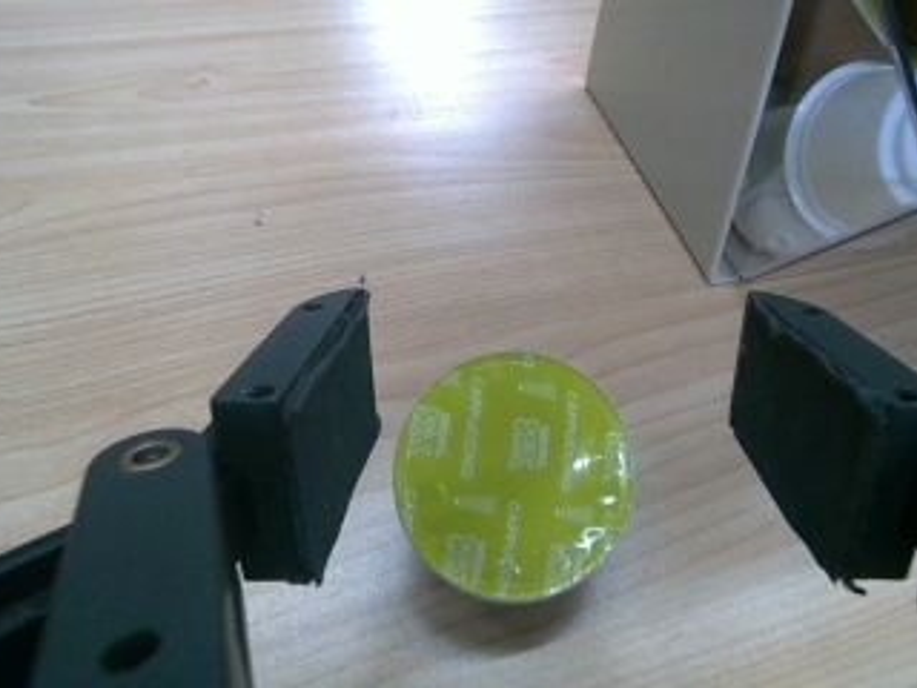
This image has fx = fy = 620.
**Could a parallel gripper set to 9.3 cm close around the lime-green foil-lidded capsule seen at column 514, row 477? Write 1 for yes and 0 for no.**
1

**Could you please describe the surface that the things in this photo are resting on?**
They are resting on a light-coloured tabletop with a wood grain.

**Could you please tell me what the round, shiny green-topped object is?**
A cappuccino capsule

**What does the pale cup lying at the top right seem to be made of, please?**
Translucent plastic

